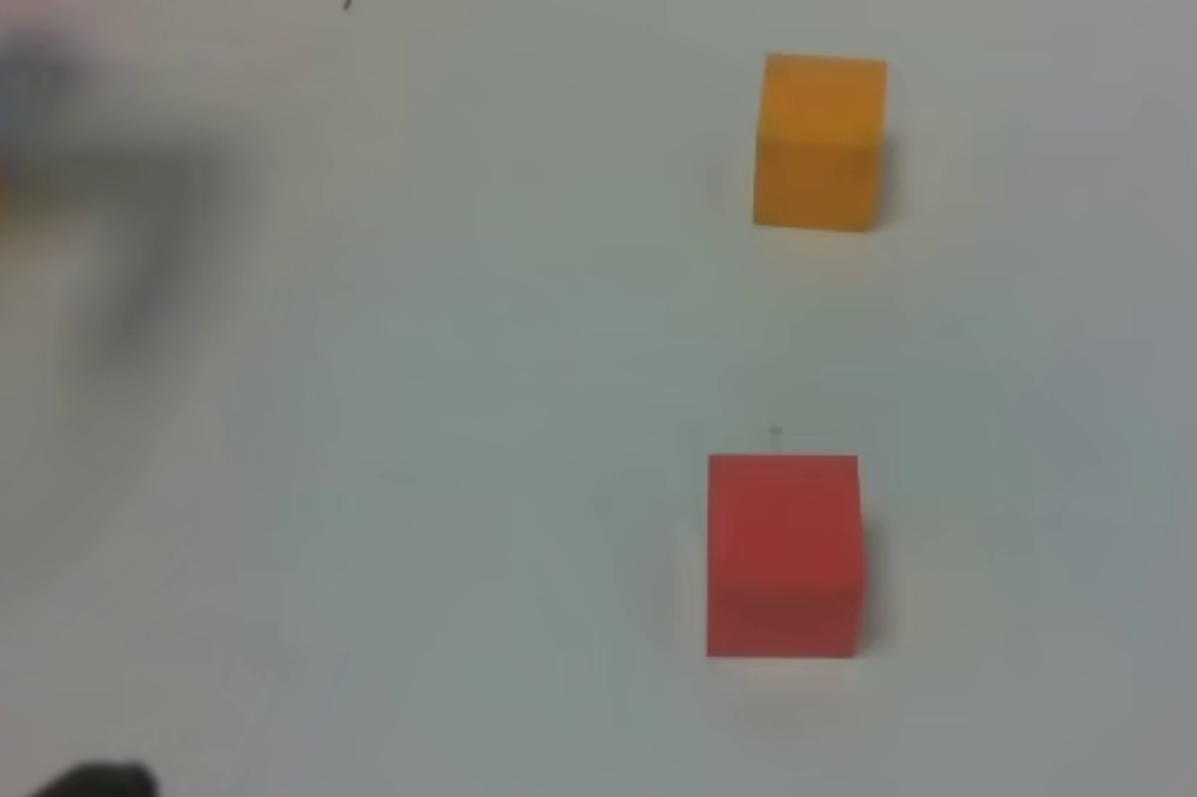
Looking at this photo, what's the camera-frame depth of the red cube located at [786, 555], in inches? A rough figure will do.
Approximately 15 in.
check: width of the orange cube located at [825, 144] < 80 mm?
Yes.
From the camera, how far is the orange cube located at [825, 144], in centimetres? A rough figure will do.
Approximately 48 cm.
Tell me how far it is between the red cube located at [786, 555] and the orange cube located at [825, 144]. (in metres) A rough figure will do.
Approximately 0.16 m.
